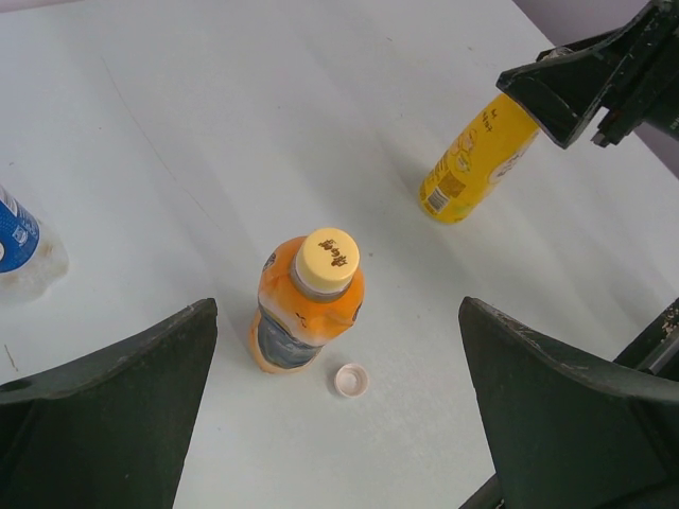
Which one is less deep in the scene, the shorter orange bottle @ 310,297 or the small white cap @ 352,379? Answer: shorter orange bottle
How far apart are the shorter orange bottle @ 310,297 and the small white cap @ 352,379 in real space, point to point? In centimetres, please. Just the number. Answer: 20.2
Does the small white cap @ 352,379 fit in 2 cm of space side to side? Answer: No.
